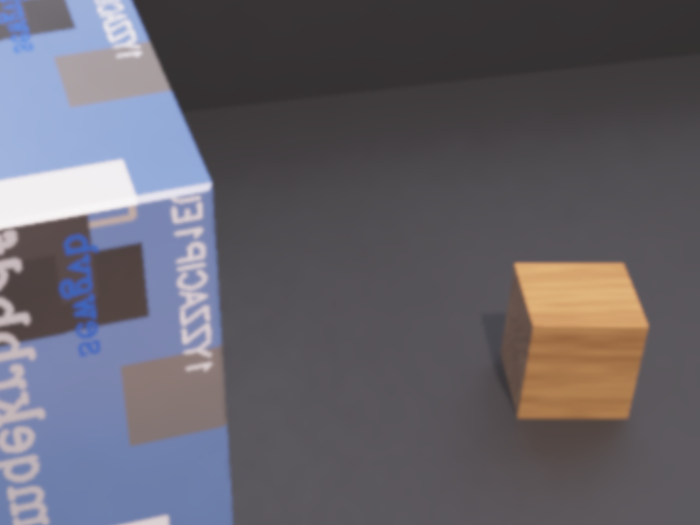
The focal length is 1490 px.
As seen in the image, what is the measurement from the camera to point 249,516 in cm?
43.9

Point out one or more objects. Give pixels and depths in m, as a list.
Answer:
- block [572,341]: 0.465 m
- box [45,264]: 0.250 m

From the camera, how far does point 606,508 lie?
45.3cm

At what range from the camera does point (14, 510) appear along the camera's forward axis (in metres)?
0.281

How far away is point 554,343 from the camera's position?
46.5 centimetres

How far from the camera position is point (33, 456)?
0.275 m

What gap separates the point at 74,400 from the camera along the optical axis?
27.0cm
